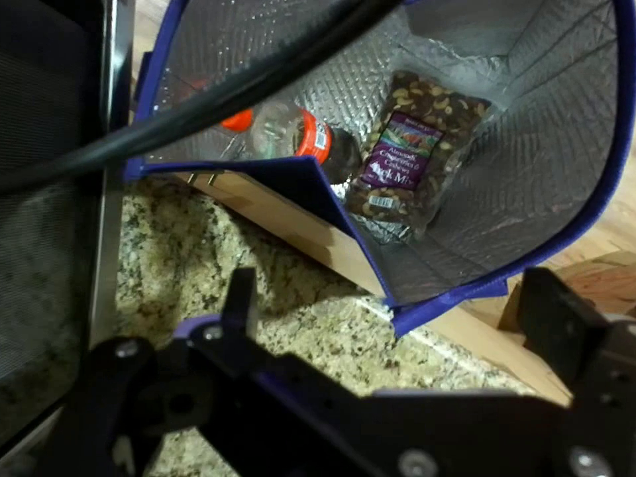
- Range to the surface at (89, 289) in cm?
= 43.4
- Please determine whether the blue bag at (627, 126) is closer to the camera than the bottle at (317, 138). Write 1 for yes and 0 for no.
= 1
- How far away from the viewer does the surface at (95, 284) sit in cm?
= 44.0
